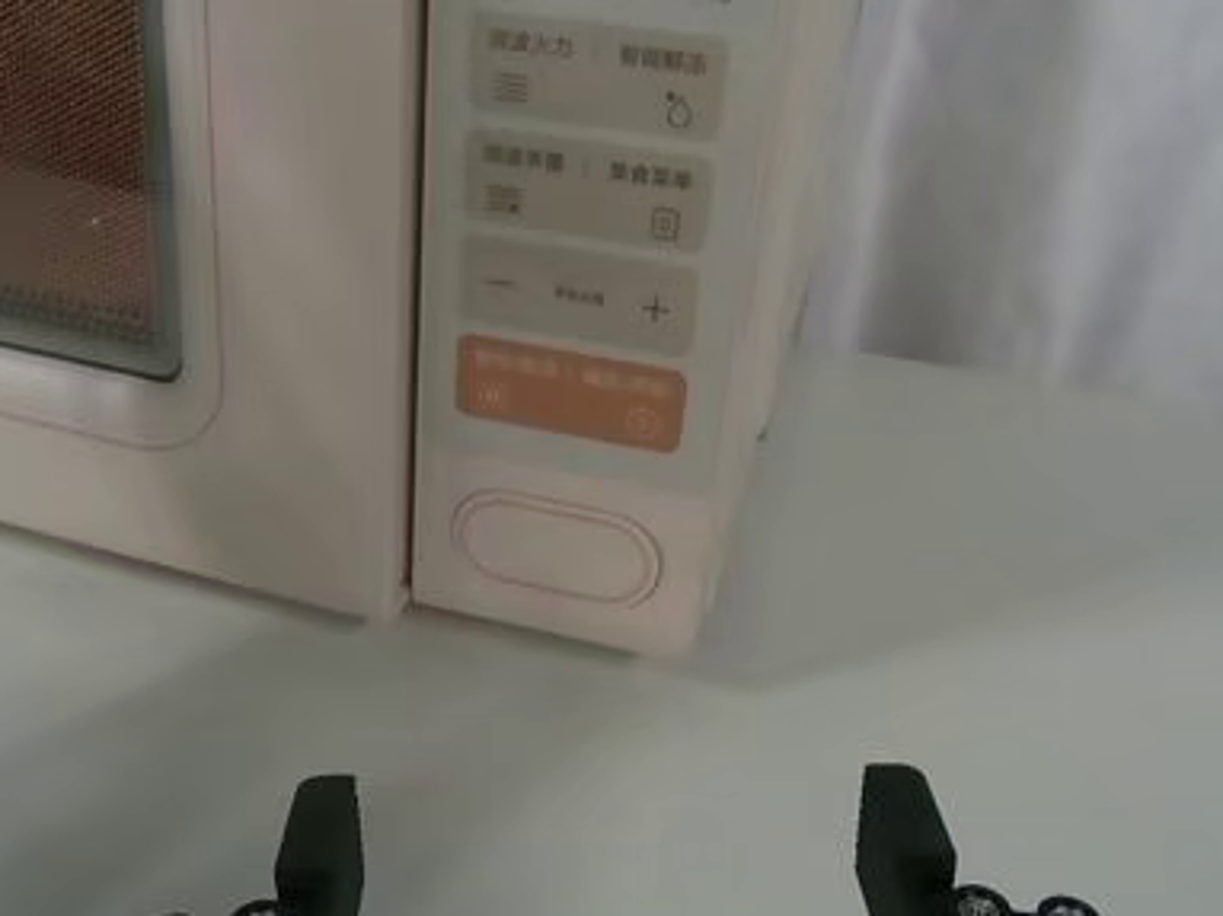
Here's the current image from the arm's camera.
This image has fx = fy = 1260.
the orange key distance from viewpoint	31.5 cm
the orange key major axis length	5.8 cm
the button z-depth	33.7 cm
